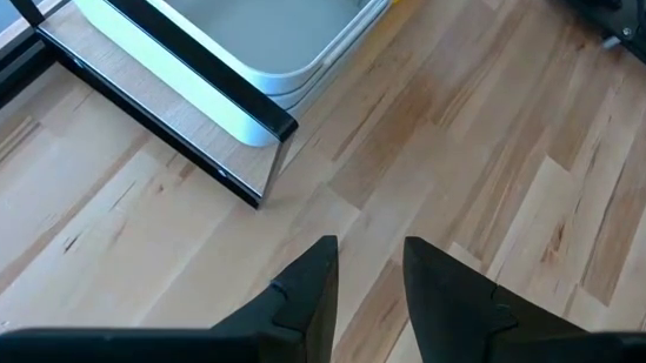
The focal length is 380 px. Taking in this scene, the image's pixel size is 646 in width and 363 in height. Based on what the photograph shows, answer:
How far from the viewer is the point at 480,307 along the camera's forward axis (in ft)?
0.21

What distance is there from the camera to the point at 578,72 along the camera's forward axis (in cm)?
43.0

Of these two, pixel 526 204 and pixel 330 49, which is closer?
pixel 330 49

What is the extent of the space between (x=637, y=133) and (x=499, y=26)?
8.18 inches

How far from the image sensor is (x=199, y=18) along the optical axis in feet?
0.96

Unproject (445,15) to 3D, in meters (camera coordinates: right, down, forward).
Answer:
(0.134, -0.181, 0.410)

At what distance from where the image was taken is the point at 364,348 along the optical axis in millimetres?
311

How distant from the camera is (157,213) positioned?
30.6 centimetres

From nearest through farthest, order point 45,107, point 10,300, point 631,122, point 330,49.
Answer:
point 330,49
point 10,300
point 45,107
point 631,122

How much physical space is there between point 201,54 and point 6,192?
235 mm

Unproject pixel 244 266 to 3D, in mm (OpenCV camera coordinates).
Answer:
(-63, 68, 309)

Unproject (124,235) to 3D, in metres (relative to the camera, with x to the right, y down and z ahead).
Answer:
(-0.152, 0.041, 0.297)

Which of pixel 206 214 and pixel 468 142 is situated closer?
pixel 206 214

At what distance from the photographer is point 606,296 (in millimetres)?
367

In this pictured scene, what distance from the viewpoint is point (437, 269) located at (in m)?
0.08

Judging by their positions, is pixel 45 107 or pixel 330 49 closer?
pixel 330 49

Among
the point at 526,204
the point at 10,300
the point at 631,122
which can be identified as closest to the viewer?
the point at 10,300

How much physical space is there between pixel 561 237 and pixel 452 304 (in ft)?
1.23

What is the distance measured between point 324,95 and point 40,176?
0.774ft

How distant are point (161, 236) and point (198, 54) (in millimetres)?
191

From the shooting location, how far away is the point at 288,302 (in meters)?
0.07

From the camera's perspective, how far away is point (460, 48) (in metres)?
0.40

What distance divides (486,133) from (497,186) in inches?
2.21
